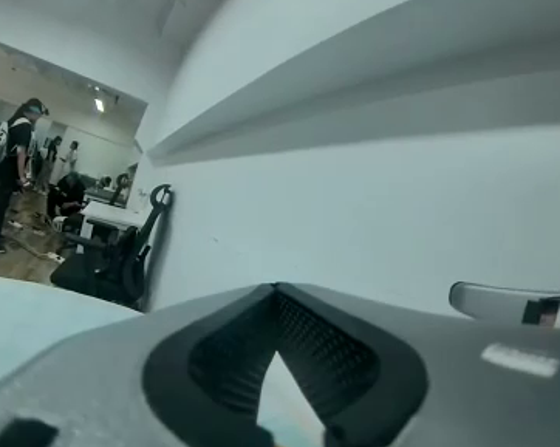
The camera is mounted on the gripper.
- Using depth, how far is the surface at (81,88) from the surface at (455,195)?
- About 8.232 m.
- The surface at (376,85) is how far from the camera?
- About 0.456 m.
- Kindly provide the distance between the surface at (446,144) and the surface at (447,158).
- About 0.026 m.
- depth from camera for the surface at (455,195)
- About 0.334 m.
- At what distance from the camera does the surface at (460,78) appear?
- About 0.317 m.
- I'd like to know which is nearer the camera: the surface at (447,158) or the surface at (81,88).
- The surface at (447,158).
